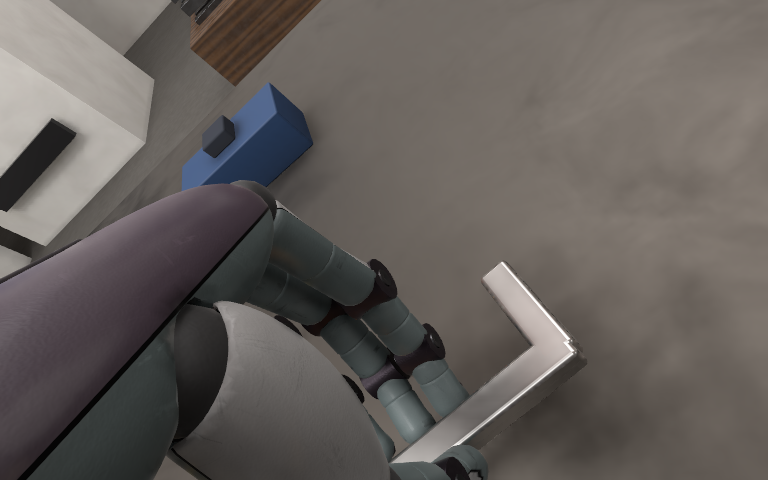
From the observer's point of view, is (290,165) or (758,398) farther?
(290,165)

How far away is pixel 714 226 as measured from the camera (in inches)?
7.79

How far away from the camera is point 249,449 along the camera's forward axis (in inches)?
3.16

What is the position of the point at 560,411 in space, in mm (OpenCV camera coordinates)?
(71, 69, 200)

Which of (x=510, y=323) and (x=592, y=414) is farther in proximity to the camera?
(x=510, y=323)

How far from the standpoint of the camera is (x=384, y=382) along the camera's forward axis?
186 millimetres

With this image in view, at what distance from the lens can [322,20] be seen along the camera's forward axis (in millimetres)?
557

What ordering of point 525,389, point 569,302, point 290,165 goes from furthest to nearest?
point 290,165, point 569,302, point 525,389

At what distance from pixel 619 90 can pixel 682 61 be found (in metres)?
0.030

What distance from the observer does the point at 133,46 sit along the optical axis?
20.952 ft

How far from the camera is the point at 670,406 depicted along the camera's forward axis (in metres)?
0.178

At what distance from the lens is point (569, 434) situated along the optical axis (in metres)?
0.194

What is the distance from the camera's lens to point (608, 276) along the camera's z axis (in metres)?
0.215

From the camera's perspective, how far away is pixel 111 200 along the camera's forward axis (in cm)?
370.4

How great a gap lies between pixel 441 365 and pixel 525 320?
0.034 m

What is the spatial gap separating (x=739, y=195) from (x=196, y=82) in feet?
13.605

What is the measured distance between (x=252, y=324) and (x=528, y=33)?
1.009ft

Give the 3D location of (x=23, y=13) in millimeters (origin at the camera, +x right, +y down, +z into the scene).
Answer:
(-2675, -1681, 3677)

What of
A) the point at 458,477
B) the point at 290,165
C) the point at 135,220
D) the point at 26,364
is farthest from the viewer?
the point at 290,165

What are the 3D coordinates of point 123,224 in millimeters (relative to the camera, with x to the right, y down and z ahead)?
(-48, -3, 92)

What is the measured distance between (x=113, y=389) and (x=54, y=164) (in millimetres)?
4526

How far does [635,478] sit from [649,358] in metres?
0.043

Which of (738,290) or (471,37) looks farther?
(471,37)
